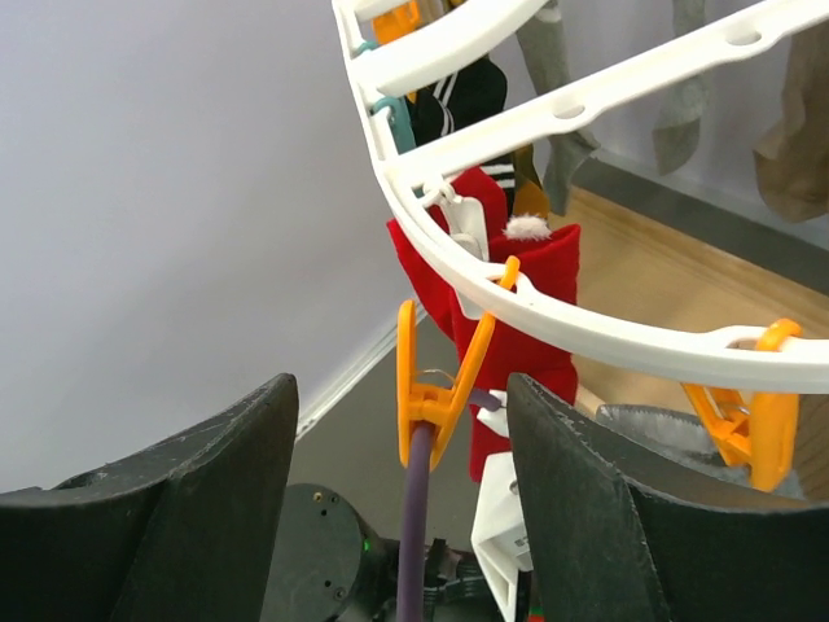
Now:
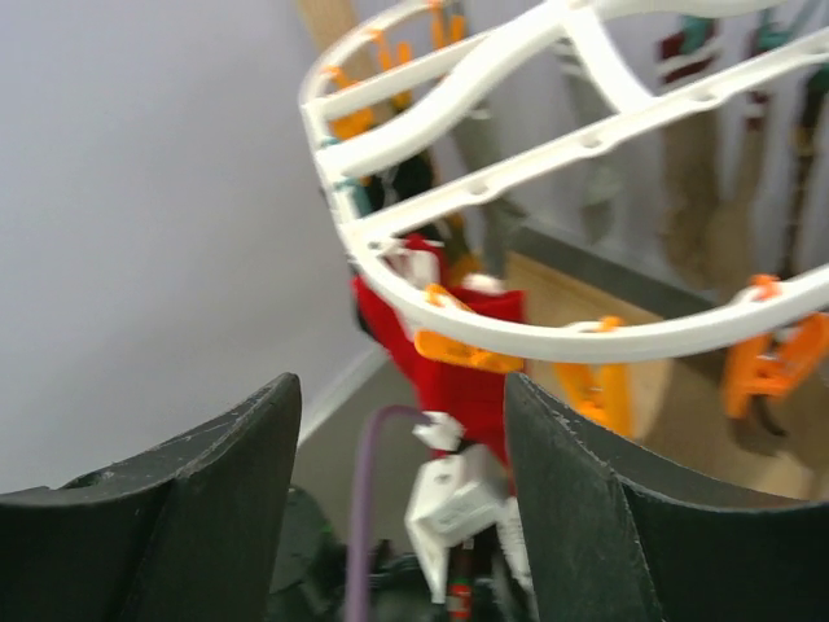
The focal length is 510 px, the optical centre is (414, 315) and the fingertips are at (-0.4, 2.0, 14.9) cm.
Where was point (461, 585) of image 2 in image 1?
[537, 615]
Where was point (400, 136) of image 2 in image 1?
[454, 42]
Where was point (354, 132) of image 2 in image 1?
[397, 35]
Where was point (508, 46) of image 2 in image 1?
out of view
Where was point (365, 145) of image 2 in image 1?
[409, 53]
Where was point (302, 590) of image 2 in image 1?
[342, 621]
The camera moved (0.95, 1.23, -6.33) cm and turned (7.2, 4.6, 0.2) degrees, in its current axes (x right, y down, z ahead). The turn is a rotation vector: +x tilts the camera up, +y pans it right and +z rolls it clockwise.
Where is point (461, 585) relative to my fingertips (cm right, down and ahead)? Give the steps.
Match in image 1: (537, 615)
Lens distortion: small
Without the rotation = (537, 615) rotated by (-7.2, -4.6, -0.2) degrees = (504, 702)
Shift in y = 702 - 585 = 117 px
Pixels from centre = 702 - 315 = 387 px
Depth = (focal length · move down - pixels from centre · move ahead) / shift = (510 · 1.23 - 387 · (-6.33)) / 117 = (627.3 - (-2449.71)) / 117 = 3077.01 / 117 = 26.3 cm
Right of the camera ≈ 2.5 cm
Down from the camera ≈ 14.1 cm
From the fingertips = (right, down, depth) - fingertips = (2.5, 14.1, 26.3) - (-0.4, 2.0, 14.9) = (2.9, 12.1, 11.4) cm
Between the fingers? no
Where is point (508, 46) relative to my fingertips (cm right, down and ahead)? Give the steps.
Match in image 1: out of view, so can't triangulate
Depth by eye ≈ 28.2 cm
Right of the camera ≈ 5.3 cm
Down from the camera ≈ -15.1 cm
From the fingertips = (right, down, depth) - fingertips = (5.3, -15.1, 28.2) - (-0.4, 2.0, 14.9) = (5.7, -17.1, 13.3) cm
Between the fingers? no
